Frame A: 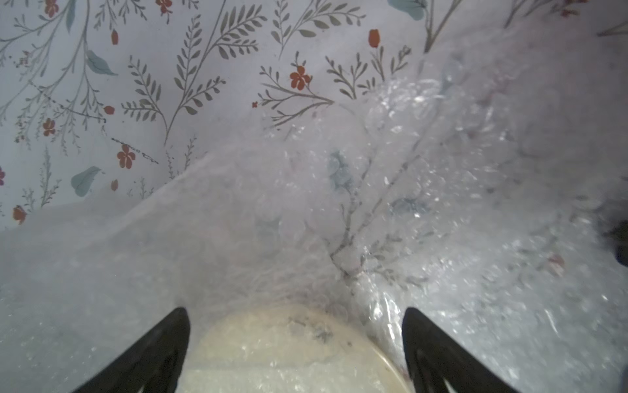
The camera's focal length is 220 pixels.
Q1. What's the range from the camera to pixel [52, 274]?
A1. approximately 19.0 centimeters

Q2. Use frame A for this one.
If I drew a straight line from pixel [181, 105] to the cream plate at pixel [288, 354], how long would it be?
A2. approximately 17.5 centimeters

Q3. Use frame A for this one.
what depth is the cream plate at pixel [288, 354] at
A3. approximately 14.5 centimeters

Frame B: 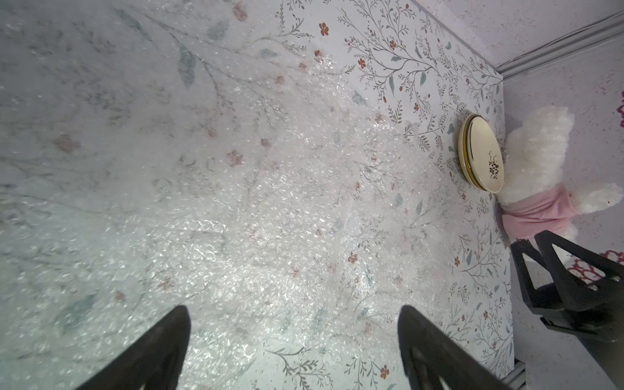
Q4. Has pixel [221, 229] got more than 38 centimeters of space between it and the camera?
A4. no

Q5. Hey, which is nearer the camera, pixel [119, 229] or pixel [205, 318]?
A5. pixel [119, 229]

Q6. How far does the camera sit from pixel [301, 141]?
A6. approximately 25.9 centimeters

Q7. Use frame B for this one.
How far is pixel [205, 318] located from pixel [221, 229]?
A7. approximately 7.6 centimeters

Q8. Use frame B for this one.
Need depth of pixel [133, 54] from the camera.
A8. approximately 18.4 centimeters

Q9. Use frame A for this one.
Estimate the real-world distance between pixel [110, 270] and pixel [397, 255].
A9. approximately 21.5 centimeters

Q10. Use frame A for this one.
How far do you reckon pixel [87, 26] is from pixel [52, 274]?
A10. approximately 19.5 centimeters

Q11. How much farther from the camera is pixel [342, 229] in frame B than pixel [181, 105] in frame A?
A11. 12.7 centimeters

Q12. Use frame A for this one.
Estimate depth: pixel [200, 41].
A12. approximately 15.0 centimeters

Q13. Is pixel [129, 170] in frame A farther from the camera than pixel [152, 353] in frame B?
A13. yes

